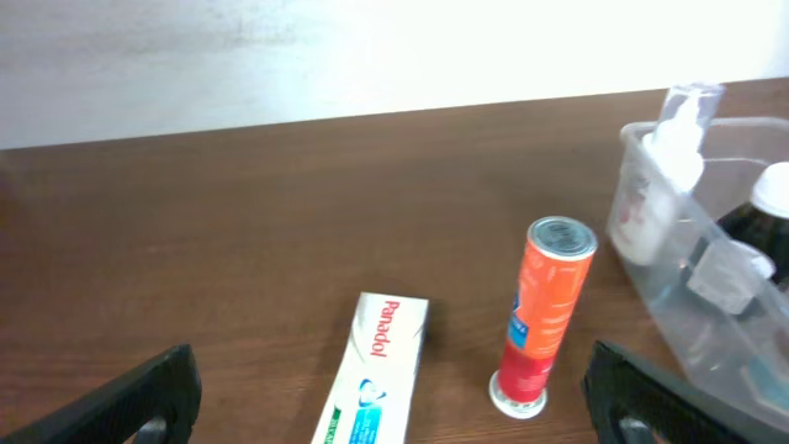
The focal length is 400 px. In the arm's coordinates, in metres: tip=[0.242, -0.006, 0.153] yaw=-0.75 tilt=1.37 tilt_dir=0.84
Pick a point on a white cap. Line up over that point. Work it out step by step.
White cap: at (771, 189)
Where the gripper would land: below the image
Gap right in the image ~ 0.217 m
Gap up in the image ~ 0.142 m
Image right, in the arm's axes = (cos(yaw), sin(yaw)) = (cos(-0.75), sin(-0.75)) = (0.732, -0.682)
Image up, in the arm's axes = (-sin(yaw), cos(yaw)) = (0.682, 0.732)
Move = gap right * image right + gap up * image up = 0.217 * (0.732, -0.682) + 0.142 * (0.682, 0.732) = (0.256, -0.044) m
Target = tip + move = (0.242, -0.006) + (0.256, -0.044) = (0.498, -0.050) m
Length of the move = sqrt(0.256**2 + (-0.044)**2) = 0.260 m
Lined up already (within 0.02 m)? 0.260 >= 0.02, so no
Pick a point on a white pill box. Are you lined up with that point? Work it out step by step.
White pill box: at (367, 402)
Where the gripper would land: below the image
Gap right in the image ~ -0.023 m
Gap up in the image ~ 0.063 m
Image right, in the arm's axes = (cos(yaw), sin(yaw)) = (cos(-0.75), sin(-0.75)) = (0.732, -0.682)
Image up, in the arm's axes = (-sin(yaw), cos(yaw)) = (0.682, 0.732)
Move = gap right * image right + gap up * image up = -0.023 * (0.732, -0.682) + 0.063 * (0.682, 0.732) = (0.026, 0.062) m
Target = tip + move = (0.242, -0.006) + (0.026, 0.062) = (0.268, 0.056) m
Length of the move = sqrt(0.026**2 + 0.062**2) = 0.067 m
Lined up (within 0.02 m)? 0.067 >= 0.02, so no
